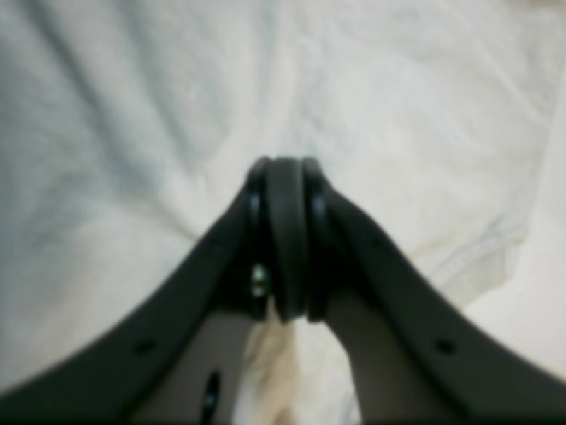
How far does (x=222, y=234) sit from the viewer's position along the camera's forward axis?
88mm

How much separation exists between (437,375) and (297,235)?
1.93 inches

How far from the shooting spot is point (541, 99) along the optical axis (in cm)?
19.3

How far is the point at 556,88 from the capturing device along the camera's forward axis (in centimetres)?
19.5

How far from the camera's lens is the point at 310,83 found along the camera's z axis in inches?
6.21

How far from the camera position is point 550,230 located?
0.203 meters

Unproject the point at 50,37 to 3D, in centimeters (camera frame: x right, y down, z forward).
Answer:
(-7.7, -5.8, 13.1)

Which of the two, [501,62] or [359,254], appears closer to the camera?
[359,254]

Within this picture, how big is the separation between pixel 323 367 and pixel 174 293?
117mm

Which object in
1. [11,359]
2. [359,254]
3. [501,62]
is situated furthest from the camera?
[501,62]

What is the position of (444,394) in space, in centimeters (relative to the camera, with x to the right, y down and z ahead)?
(2.1, 2.3, 4.9)

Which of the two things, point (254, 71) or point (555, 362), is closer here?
point (254, 71)

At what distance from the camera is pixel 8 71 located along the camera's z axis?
0.128 metres

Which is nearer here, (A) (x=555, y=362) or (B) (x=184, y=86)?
(B) (x=184, y=86)

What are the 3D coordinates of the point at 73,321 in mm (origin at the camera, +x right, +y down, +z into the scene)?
(-72, 38, 137)

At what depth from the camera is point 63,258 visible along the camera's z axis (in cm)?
13.6

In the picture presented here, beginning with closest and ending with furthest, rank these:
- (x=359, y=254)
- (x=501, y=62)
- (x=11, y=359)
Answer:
(x=359, y=254), (x=11, y=359), (x=501, y=62)

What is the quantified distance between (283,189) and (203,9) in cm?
8.7

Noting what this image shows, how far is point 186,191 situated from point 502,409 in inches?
4.85

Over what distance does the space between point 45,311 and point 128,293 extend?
0.087 ft

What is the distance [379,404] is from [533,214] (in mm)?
173

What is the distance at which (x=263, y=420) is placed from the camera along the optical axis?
162mm

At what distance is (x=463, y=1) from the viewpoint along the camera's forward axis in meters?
0.173
